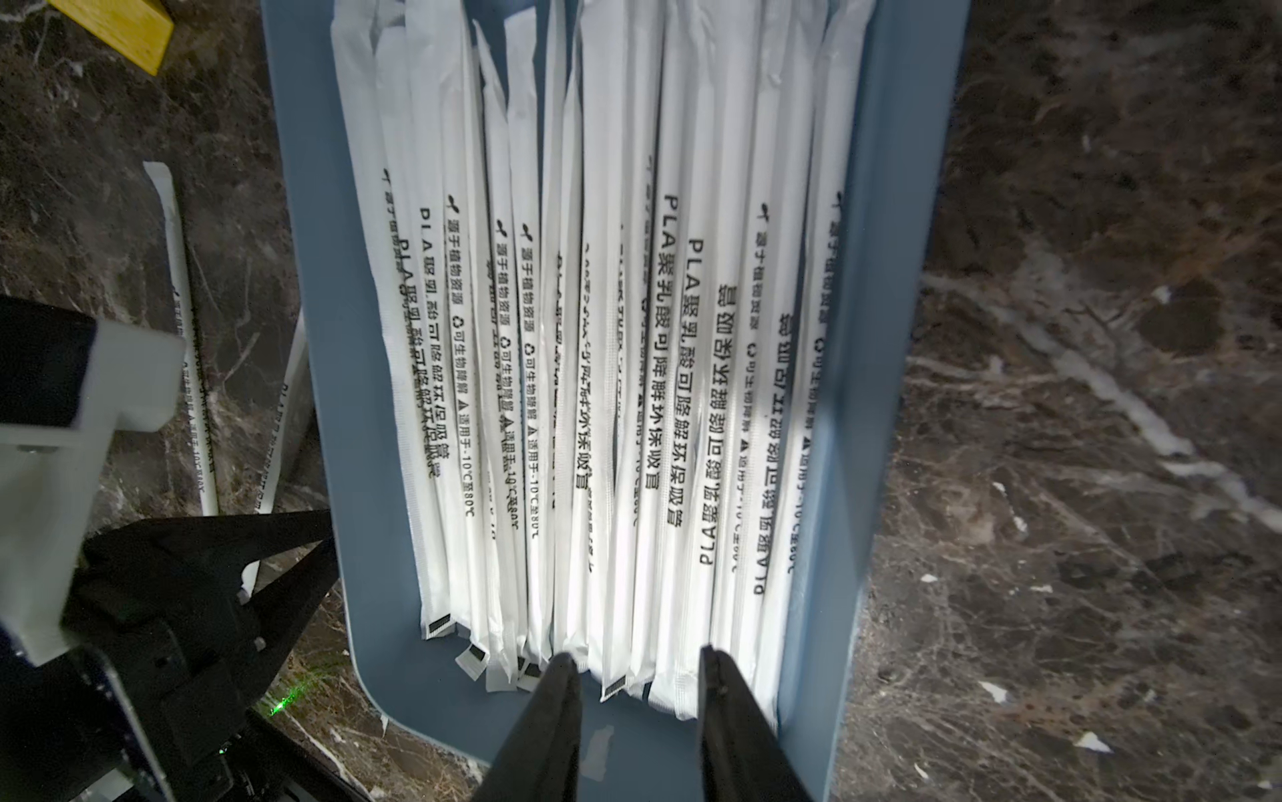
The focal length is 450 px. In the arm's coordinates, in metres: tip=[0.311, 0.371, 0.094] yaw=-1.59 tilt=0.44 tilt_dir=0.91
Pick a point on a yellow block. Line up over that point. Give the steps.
Yellow block: pixel (149, 31)
Spot straight below the gripper: (707, 524)
Gap right in the picture ≈ -0.265 m
Gap up in the picture ≈ 0.184 m
Picture right, in the arm's axes = (cos(yaw), sin(yaw)) = (cos(-1.59), sin(-1.59)) = (-0.019, -1.000)
Picture up, in the arm's axes = (-sin(yaw), cos(yaw)) = (1.000, -0.019)
Move = gap right × picture right + gap up × picture up = -0.265 × (-0.019, -1.000) + 0.184 × (1.000, -0.019) = (0.189, 0.262) m
Target = tip + move = (0.311, 0.371) + (0.189, 0.262) = (0.500, 0.633) m
Length of the move = √(0.189² + 0.262²) = 0.323 m
Lined up already (within 0.02 m)? 0.323 ≥ 0.02, so no
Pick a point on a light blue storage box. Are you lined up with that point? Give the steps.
Light blue storage box: pixel (416, 683)
Spot straight below the gripper: (707, 524)
Gap right in the picture ≈ -0.121 m
Gap up in the picture ≈ -0.081 m
Picture right, in the arm's axes = (cos(yaw), sin(yaw)) = (cos(-1.59), sin(-1.59)) = (-0.019, -1.000)
Picture up, in the arm's axes = (-sin(yaw), cos(yaw)) = (1.000, -0.019)
Move = gap right × picture right + gap up × picture up = -0.121 × (-0.019, -1.000) + (-0.081) × (1.000, -0.019) = (-0.079, 0.123) m
Target = tip + move = (0.311, 0.371) + (-0.079, 0.123) = (0.232, 0.494) m
Length of the move = √((-0.079)² + 0.123²) = 0.146 m
Lined up (within 0.02 m)? 0.146 ≥ 0.02, so no
